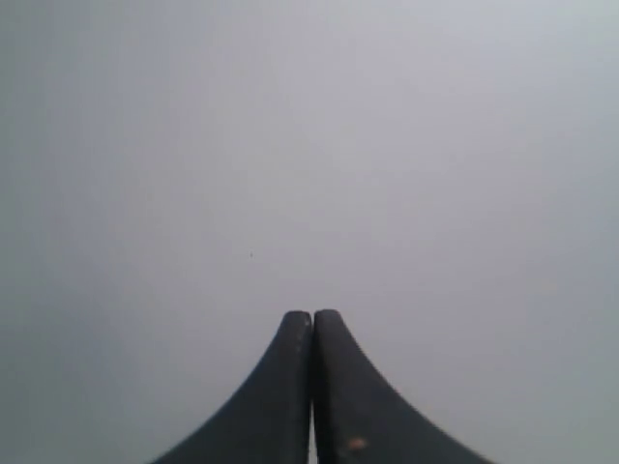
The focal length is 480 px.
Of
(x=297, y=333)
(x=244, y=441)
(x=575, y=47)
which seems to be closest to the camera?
(x=244, y=441)

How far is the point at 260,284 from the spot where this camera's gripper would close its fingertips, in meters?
0.241

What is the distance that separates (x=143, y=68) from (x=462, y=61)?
0.238 meters

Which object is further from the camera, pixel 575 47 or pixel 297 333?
pixel 575 47

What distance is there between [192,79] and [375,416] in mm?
331

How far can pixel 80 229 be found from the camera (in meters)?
0.365

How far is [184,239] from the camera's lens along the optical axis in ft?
1.183

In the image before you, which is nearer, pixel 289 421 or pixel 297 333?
pixel 289 421

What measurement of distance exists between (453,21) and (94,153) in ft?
0.934

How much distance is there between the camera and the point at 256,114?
358 mm

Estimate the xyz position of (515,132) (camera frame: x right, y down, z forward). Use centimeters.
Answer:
(15.0, -5.8, 34.9)

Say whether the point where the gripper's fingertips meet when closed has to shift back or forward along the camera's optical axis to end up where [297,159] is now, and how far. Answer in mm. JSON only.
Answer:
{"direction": "forward", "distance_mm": 236}

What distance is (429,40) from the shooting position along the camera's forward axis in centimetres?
35.2

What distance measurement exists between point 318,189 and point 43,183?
0.210 m

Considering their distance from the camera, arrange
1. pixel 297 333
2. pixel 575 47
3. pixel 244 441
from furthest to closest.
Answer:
pixel 575 47 > pixel 297 333 > pixel 244 441

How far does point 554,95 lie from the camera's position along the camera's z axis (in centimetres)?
34.7

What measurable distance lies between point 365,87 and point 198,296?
0.200m

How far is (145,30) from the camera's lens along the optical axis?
36.2cm

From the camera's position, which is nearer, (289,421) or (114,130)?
(289,421)

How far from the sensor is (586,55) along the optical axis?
34.6 cm

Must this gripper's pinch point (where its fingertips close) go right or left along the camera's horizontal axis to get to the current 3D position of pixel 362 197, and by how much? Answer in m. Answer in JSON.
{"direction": "right", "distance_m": 0.039}

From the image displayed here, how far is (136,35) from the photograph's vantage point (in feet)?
1.189

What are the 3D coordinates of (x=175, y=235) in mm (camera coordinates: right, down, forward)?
(-100, 17, 361)

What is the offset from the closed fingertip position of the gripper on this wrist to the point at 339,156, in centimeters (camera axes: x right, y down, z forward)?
(2.2, -7.6, 23.5)

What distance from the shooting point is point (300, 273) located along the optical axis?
14.03 inches

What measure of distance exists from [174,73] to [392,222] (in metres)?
0.198

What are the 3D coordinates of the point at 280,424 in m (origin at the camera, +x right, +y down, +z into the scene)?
(-0.004, 0.031, 0.070)
